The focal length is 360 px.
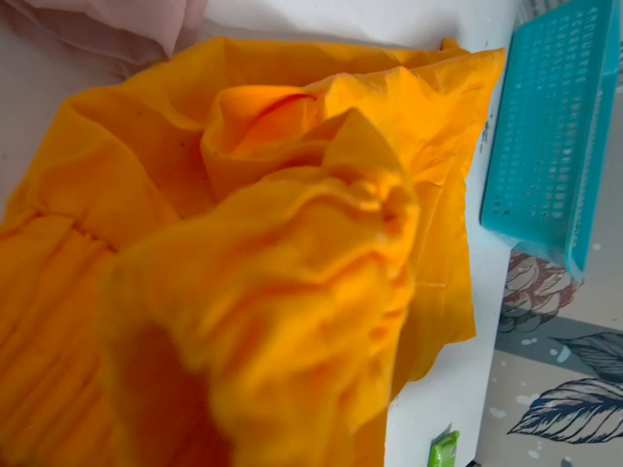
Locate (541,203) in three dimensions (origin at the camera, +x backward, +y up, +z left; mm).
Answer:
(-523, 35, -280)

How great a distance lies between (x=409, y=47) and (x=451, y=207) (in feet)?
0.456

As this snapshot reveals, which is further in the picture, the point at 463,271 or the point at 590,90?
the point at 590,90

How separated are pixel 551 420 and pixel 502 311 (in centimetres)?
19.0

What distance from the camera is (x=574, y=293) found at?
766 millimetres

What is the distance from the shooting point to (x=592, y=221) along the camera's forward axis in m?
0.698

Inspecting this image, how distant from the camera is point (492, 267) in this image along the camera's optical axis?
26.69 inches

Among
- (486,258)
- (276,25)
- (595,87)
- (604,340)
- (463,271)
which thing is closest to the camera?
(276,25)

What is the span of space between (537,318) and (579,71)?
443 mm

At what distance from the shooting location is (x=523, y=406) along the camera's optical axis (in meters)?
0.775

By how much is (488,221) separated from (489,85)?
0.236 m

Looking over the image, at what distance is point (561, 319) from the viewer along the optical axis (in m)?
0.768

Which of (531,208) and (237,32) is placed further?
(531,208)

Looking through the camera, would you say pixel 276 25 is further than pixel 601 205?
No

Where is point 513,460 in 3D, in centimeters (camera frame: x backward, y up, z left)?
(-76.8, -40.0, -36.7)

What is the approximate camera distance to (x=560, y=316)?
770 millimetres

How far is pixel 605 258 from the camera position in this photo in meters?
0.752

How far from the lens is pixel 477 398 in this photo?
0.705 meters

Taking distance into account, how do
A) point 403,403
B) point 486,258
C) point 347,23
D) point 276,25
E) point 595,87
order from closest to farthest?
point 276,25 → point 347,23 → point 403,403 → point 595,87 → point 486,258

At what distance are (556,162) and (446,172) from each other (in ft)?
0.803

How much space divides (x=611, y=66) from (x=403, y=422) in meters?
0.644

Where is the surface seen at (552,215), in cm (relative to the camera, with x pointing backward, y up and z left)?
(-51.2, 2.0, -28.6)

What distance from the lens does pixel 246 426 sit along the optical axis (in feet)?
0.220
